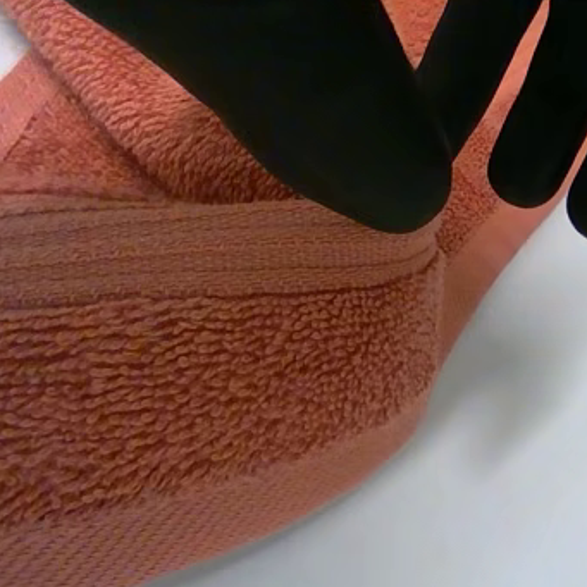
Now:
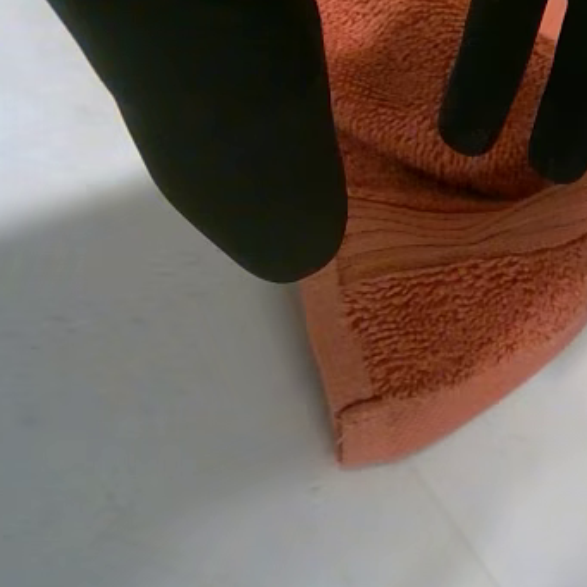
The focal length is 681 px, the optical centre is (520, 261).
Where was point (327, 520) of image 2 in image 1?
out of view
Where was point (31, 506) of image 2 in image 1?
out of view
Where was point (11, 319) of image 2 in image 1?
out of view
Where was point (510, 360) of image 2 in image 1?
[210, 487]
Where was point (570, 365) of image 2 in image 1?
[357, 495]
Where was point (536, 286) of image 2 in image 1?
[265, 374]
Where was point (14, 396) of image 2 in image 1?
out of view
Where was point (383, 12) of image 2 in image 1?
out of view
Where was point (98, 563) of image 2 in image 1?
out of view
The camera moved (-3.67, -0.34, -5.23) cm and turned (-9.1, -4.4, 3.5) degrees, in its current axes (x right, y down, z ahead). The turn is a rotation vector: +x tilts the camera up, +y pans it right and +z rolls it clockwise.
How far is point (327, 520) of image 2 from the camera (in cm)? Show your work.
Same point in image 1: out of view, so can't triangulate
Depth by eye ≈ 14.4 cm
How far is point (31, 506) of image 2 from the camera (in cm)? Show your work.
Same point in image 1: out of view, so can't triangulate
Depth by eye ≈ 11.6 cm
